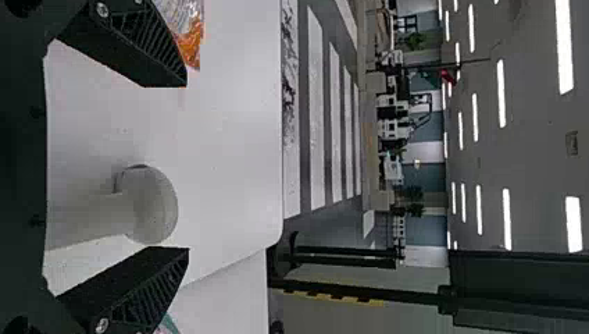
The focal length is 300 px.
The depth of point 524,120 is 4.65 m.
The camera sees point 325,171 at a depth of 3.80 m.
Looking through the camera, point 443,224 is about 13.89 m away.
